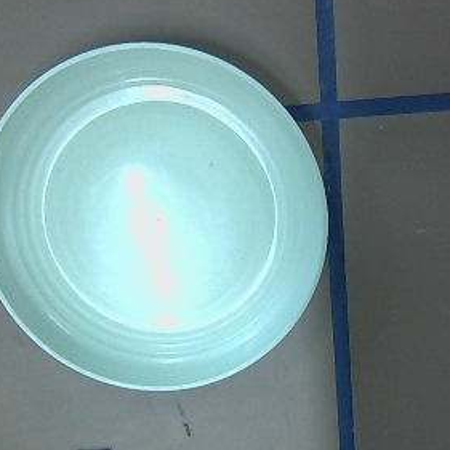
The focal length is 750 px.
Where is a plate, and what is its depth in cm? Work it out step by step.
Position in the image: (152, 196)
Endpoints: (151, 44), (151, 388)
Apparent size = 388 - 44 = 344 px
Real size ~ 19.4 cm
Depth = focal length * real size / apparent size = 750 * 19.4 / 344 = 42.3 cm
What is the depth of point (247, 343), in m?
0.440
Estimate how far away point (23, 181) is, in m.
0.421
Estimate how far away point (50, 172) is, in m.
0.424
